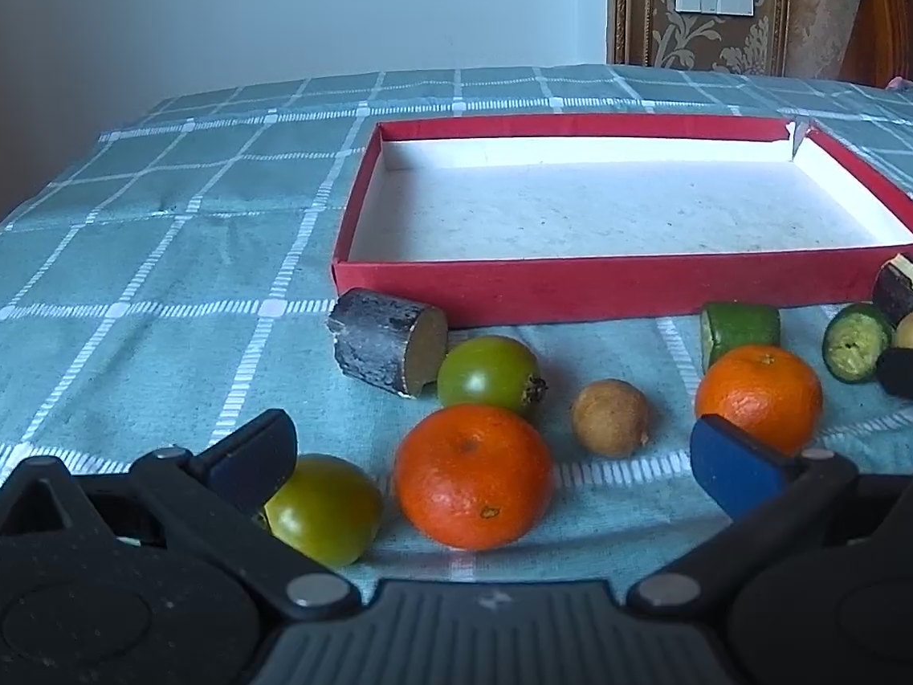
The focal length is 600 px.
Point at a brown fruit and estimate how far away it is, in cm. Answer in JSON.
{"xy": [612, 414], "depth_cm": 18.2}
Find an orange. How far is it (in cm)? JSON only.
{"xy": [473, 468], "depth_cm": 15.4}
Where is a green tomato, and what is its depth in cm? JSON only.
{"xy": [491, 371], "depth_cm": 19.0}
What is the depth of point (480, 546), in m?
0.154
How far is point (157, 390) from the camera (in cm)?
21.8
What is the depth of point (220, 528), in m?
0.071
